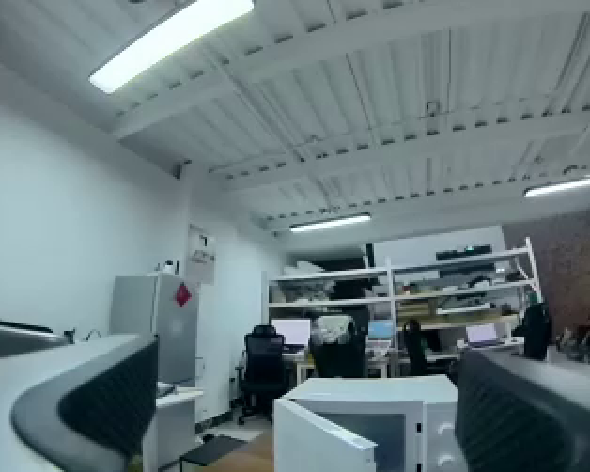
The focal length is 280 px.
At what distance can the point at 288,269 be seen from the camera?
562.2cm

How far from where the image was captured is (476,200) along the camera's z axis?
4.090 meters

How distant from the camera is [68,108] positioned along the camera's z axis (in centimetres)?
194.8

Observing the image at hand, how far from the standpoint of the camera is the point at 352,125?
2.751 metres

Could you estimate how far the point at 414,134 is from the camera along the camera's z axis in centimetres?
284.8

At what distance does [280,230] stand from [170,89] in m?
3.333

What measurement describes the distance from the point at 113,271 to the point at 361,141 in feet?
9.393

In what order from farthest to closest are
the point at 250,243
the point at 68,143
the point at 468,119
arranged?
the point at 250,243
the point at 468,119
the point at 68,143

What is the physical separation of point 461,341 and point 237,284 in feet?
10.514

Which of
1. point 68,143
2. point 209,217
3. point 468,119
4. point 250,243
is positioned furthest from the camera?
point 250,243

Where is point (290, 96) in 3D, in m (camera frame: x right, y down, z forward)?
(-0.049, -1.262, 2.376)

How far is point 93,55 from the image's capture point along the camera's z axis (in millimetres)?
1662

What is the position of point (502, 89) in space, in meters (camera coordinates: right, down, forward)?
(2.028, -1.380, 2.133)

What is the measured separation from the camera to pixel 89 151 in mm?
2175

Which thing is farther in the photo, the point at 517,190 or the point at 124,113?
the point at 517,190

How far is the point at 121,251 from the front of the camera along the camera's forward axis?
2.472 m

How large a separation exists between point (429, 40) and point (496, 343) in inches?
137.79

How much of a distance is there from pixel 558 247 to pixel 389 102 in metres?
4.482

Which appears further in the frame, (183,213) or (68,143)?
(183,213)

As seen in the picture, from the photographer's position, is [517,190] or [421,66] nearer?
[421,66]

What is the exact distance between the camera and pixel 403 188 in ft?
13.508

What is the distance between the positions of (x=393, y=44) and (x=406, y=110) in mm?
814

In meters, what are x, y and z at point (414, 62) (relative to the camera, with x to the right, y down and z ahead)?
(0.995, -1.420, 1.970)
